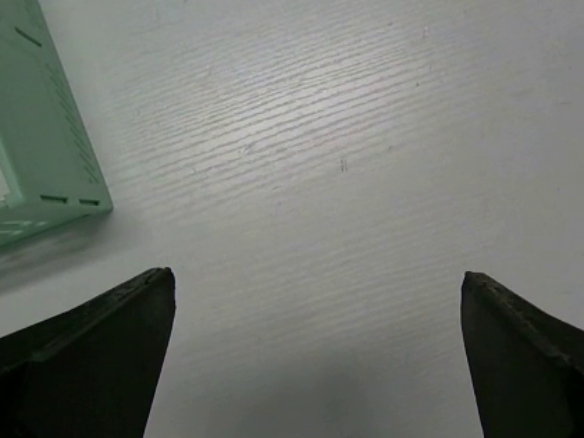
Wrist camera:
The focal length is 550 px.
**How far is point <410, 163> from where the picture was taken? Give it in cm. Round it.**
28

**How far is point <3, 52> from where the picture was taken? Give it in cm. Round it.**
22

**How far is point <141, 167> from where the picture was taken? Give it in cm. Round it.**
28

